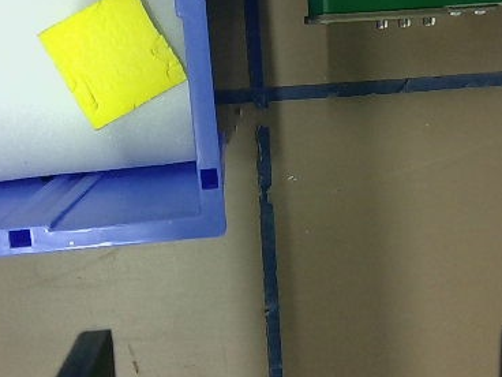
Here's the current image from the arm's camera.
Is the yellow block @ x=111, y=56 wider than 2 cm across? Yes or no?

Yes.

Give the horizontal direction the yellow block @ x=111, y=56 has to move in to be centred in the image.

Right.

